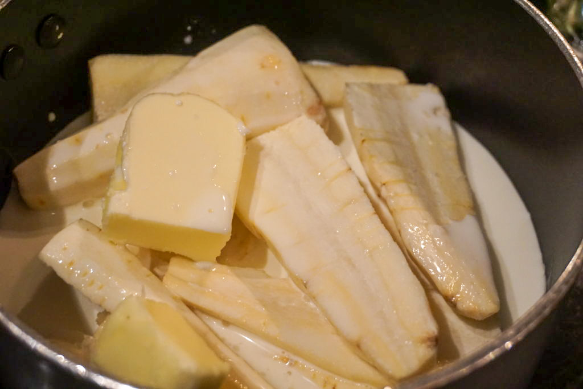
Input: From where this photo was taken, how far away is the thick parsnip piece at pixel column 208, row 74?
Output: 31.3 centimetres
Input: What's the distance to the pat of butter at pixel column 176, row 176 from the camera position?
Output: 27.5 centimetres
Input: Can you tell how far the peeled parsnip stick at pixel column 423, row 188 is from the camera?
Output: 29.5 centimetres
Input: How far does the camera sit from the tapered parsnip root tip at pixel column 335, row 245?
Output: 27.7 centimetres
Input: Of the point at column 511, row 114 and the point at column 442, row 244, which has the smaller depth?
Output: The point at column 442, row 244
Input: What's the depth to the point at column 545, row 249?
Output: 30.5 centimetres
